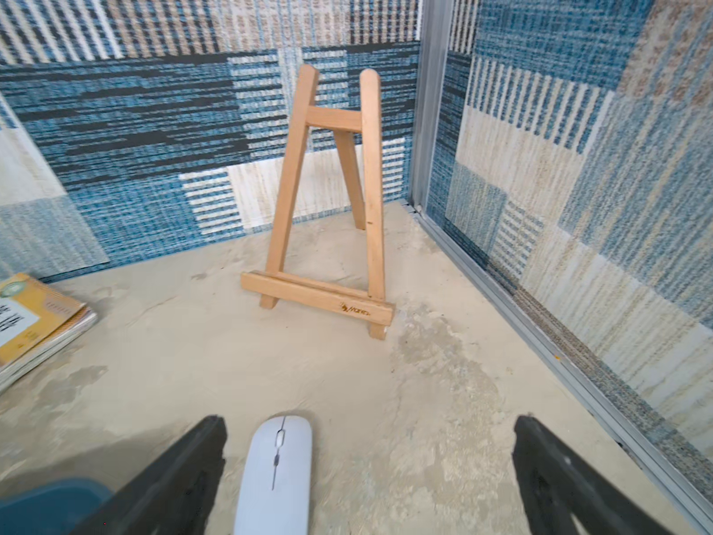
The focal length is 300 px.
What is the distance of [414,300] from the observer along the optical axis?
42.1 centimetres

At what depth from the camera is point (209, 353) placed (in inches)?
14.60

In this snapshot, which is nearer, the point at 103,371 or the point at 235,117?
the point at 103,371

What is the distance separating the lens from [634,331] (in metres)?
0.315

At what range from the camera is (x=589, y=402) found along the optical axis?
12.96 inches

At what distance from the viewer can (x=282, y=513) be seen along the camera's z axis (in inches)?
9.41

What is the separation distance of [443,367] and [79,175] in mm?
547

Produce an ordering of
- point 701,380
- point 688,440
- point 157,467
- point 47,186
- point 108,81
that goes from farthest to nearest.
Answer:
point 47,186 > point 108,81 > point 688,440 > point 701,380 > point 157,467

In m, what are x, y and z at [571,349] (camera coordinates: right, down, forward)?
(0.291, 0.103, 0.394)

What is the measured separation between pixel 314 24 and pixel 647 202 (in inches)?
18.04

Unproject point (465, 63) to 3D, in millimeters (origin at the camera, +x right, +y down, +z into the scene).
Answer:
(166, -288, 445)

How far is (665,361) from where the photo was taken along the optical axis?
29.3cm

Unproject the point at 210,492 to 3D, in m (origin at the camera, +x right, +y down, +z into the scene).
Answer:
(-0.042, 0.061, 0.090)

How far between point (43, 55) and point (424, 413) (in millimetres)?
572

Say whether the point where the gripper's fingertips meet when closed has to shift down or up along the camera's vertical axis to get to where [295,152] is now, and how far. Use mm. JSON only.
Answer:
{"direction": "up", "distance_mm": 171}

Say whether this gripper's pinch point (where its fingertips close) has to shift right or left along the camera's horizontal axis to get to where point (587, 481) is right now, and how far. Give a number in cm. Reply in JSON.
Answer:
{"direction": "right", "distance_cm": 4.7}

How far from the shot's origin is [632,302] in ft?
1.017

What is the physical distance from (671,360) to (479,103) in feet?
1.227

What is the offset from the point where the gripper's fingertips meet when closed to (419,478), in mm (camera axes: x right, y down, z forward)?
(53, 128, 175)

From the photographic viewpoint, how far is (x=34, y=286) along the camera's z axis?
0.441 meters

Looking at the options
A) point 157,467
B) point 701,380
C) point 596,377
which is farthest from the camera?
point 596,377

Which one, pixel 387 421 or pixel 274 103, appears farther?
pixel 274 103

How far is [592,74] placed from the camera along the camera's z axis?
291 millimetres

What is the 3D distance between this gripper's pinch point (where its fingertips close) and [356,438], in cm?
22.8

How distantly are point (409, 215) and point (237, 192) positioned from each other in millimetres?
311

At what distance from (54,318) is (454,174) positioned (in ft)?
2.004

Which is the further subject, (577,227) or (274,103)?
(274,103)
